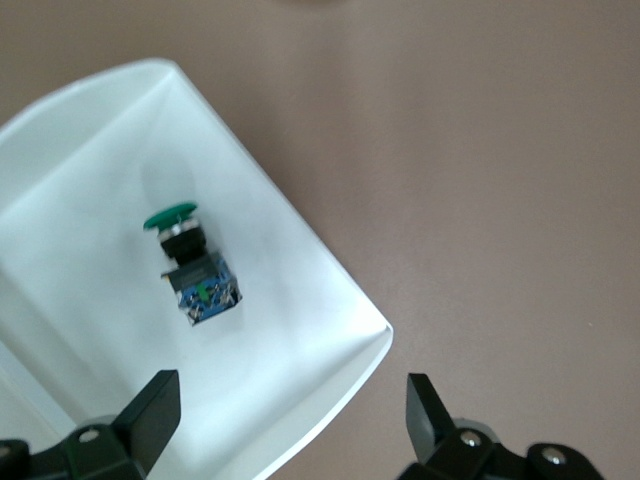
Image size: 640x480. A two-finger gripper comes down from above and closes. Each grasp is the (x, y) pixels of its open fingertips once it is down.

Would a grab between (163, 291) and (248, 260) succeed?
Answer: Yes

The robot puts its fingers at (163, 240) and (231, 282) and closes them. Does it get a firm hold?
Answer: No

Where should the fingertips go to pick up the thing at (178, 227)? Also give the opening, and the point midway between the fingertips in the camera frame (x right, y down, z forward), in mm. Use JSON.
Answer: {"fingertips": [[166, 286], [229, 241]], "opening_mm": 57, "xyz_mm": [-90, 16, 279]}

